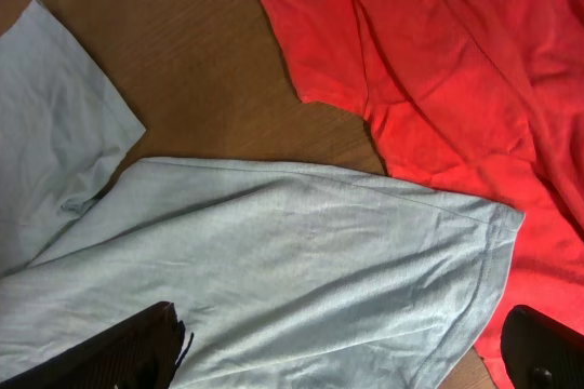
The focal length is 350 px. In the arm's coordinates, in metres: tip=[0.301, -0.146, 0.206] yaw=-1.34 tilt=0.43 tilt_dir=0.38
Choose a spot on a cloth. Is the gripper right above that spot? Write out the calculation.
Cloth: pixel (520, 97)
Going straight down, the gripper lands at: (358, 232)
Offset right in the image ≈ 0.133 m
Offset up in the image ≈ 0.114 m
Image right, in the arm's axes = (cos(yaw), sin(yaw)) = (cos(-1.34), sin(-1.34)) = (0.229, -0.973)
Image up, in the arm's axes = (-sin(yaw), cos(yaw)) = (0.973, 0.229)
Move = offset right × image right + offset up × image up = 0.133 × (0.229, -0.973) + 0.114 × (0.973, 0.229) = (0.141, -0.103) m
Goal = tip + move = (0.301, -0.146) + (0.141, -0.103) = (0.442, -0.249) m
Distance to move = √(0.141² + (-0.103)²) = 0.175 m
Lined up (within 0.02 m)? 0.175 ≥ 0.02, so no
